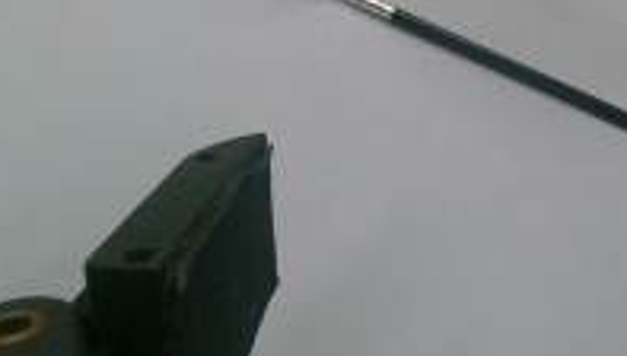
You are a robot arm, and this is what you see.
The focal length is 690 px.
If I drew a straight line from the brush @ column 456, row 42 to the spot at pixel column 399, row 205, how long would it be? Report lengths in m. That's roughly 0.084 meters.
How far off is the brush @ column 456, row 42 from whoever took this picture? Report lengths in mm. 270 millimeters or so.
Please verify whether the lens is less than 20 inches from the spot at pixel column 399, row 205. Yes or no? Yes.
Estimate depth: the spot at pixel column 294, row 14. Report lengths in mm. The camera is 275 millimeters from the spot at pixel column 294, row 14.
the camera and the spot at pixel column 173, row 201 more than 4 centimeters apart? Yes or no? Yes.
